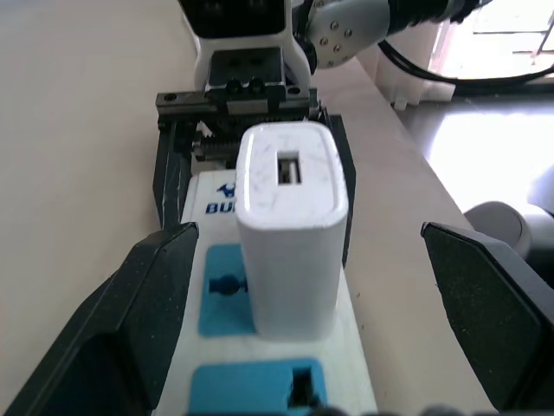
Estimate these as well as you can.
From the camera, how far is the white charger? Report lengths in mm. Approximately 81 mm.
Looking at the white charger, how wide is it? Report lengths in mm. Looks like 26 mm.
longest dimension the white charger
Report lengths in mm. I make the white charger about 68 mm.
